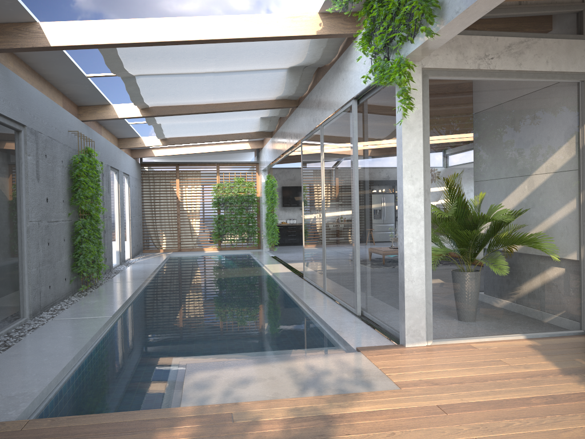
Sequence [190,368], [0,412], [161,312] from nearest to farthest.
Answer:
[0,412]
[190,368]
[161,312]

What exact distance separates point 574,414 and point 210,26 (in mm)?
5053

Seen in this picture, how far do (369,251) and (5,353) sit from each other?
4.02m

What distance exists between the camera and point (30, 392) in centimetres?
381

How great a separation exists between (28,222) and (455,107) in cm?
532

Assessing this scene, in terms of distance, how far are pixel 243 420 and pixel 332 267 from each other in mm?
4610

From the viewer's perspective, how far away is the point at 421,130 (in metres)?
4.81

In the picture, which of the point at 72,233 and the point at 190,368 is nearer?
the point at 190,368

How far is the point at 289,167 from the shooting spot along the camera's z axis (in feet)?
65.7

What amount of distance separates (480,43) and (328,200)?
3495mm

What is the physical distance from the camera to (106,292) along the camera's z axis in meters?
8.68

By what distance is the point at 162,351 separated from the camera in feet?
17.0

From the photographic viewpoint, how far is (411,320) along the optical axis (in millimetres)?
4825

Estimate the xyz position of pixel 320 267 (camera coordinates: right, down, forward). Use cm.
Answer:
(47, 81, 847)

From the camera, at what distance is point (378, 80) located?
15.8ft

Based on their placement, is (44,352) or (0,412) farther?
(44,352)

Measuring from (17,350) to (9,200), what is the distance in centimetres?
194

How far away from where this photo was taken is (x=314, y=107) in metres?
8.60

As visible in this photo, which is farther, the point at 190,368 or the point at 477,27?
the point at 477,27

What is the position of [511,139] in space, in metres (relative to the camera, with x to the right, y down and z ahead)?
(2.17, -0.80, 5.03)

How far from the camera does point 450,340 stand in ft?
16.1

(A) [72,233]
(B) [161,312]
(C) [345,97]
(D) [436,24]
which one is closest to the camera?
(D) [436,24]

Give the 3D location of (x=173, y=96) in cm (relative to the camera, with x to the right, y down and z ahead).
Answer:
(-207, -213, 882)
